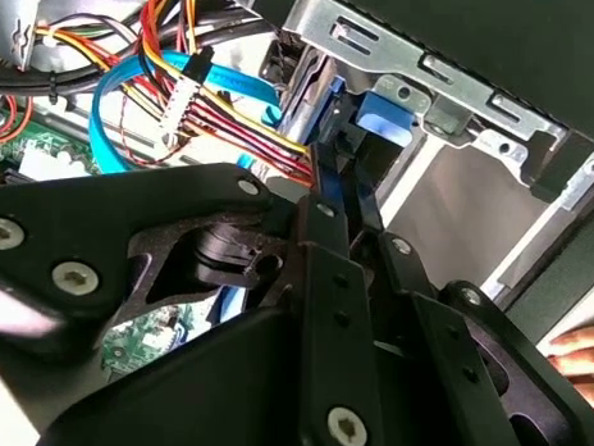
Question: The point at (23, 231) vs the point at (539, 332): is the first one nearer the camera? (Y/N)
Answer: Y.

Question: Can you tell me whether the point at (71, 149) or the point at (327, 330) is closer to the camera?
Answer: The point at (327, 330).

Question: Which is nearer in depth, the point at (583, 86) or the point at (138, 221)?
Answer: The point at (138, 221).

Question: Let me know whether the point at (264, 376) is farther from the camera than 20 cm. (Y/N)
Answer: N.

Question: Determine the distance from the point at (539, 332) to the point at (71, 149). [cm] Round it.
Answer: 27 cm.

